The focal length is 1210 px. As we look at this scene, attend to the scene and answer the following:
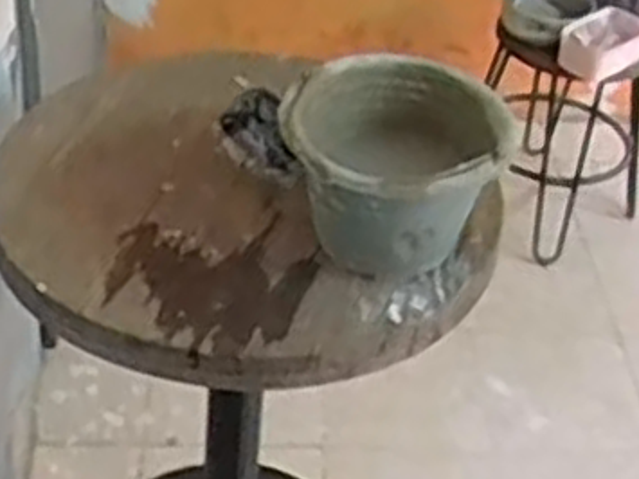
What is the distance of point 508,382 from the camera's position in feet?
7.467

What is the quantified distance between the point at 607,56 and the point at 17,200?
131.3 cm

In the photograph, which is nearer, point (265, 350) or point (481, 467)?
point (265, 350)

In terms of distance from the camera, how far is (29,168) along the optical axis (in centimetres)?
133.4

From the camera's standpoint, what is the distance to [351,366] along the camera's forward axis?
1.220m

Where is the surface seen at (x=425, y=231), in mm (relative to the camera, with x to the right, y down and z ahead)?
(110, -8, 1246)

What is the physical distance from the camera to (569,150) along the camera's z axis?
110.32 inches

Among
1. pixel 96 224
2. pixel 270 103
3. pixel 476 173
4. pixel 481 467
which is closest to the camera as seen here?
pixel 476 173

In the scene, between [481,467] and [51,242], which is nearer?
[51,242]

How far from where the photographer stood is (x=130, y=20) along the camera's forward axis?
2.792 metres

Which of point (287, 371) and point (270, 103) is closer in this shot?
point (287, 371)

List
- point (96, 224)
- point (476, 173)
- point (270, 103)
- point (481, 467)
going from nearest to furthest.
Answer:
point (476, 173), point (96, 224), point (270, 103), point (481, 467)

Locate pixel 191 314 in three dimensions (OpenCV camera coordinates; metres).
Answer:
(-0.128, 0.074, 1.231)

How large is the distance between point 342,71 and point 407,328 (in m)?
0.294

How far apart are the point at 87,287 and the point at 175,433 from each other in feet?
2.860

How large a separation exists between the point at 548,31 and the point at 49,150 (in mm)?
1245

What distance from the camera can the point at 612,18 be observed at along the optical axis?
90.05 inches

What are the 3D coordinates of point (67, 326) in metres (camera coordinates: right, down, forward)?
(-0.249, 0.086, 1.225)

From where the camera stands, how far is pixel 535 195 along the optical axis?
2.512m

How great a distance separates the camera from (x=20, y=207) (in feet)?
4.300

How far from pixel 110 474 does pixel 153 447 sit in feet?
0.266

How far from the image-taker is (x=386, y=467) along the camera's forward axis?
2.172 m

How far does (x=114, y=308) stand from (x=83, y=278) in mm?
52
